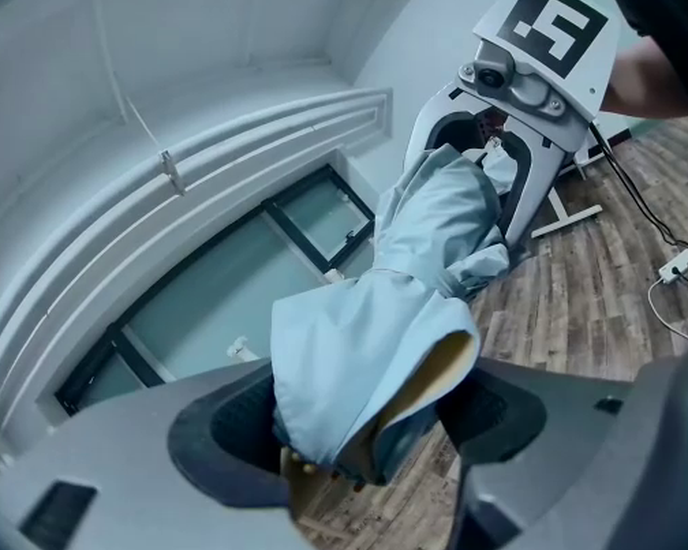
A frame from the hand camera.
the surface at (x=169, y=273) z-depth (m): 1.39
the surface at (x=285, y=410) z-depth (m): 0.08
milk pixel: Not in frame
